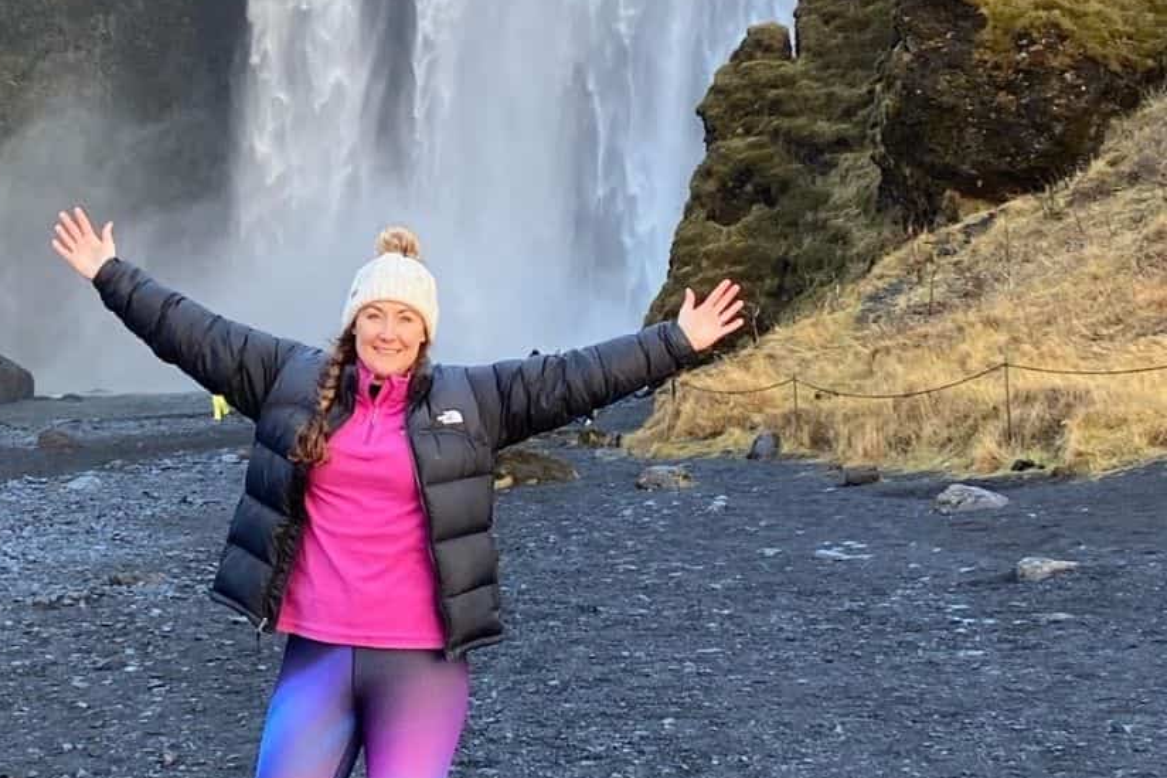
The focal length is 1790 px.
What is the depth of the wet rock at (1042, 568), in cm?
1062.5
